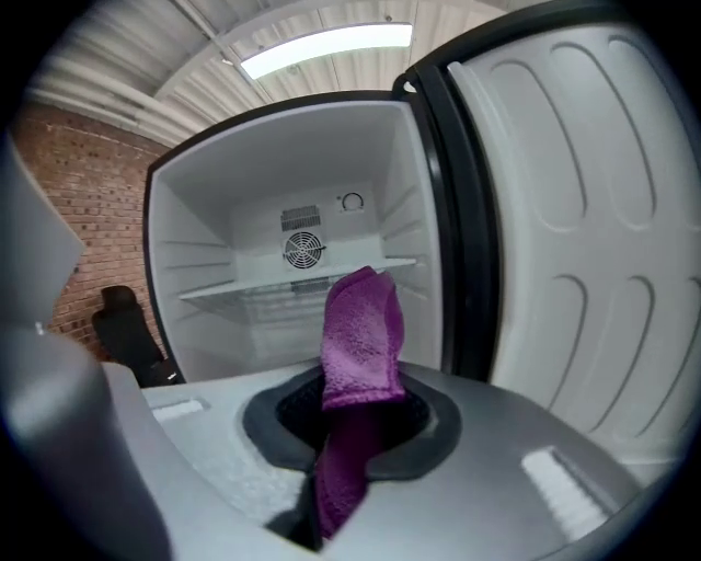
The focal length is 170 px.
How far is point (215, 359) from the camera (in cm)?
23.4
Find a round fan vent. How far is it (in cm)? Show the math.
Location: (302, 248)
Endpoints: (290, 263), (317, 237)
Size in pixels = √((317 − 290)² + (263 − 237)²) = 37 px
Physical size ≈ 7.9 cm
Distance from the camera = focal length × physical size / size in pixels = 170 × 7.9 / 37 = 36.3 cm
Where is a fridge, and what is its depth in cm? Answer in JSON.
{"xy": [354, 178], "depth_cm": 30.8}
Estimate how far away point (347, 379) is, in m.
0.075
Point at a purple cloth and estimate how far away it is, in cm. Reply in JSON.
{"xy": [364, 324], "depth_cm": 9.3}
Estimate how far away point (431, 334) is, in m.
0.168
